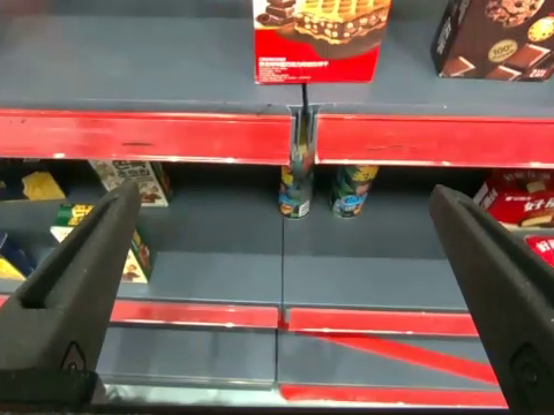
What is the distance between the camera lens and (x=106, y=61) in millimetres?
335

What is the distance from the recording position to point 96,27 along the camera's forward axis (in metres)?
0.37

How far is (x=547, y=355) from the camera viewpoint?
0.08m

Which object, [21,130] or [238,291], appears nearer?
[21,130]

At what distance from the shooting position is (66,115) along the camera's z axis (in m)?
0.30

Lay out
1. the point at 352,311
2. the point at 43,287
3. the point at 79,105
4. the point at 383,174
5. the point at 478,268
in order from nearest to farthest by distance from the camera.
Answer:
the point at 43,287 < the point at 478,268 < the point at 79,105 < the point at 352,311 < the point at 383,174

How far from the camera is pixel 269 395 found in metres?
1.04

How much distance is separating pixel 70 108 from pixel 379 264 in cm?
57.1

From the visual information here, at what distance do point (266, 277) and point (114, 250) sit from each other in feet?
1.92

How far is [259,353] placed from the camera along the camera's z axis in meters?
1.01

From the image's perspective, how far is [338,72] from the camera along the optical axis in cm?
31.4

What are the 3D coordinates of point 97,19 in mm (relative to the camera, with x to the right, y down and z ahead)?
(-184, -193, 378)

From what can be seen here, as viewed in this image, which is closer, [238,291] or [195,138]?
[195,138]

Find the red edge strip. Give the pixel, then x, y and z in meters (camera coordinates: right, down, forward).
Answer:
(100, 131), at (-0.145, -0.062, 0.305)

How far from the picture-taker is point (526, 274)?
0.303ft

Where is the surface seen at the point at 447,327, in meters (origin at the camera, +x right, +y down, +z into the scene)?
(0.307, 0.218, 0.700)

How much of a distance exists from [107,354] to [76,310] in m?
1.06

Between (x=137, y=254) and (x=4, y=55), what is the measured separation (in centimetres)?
34.3
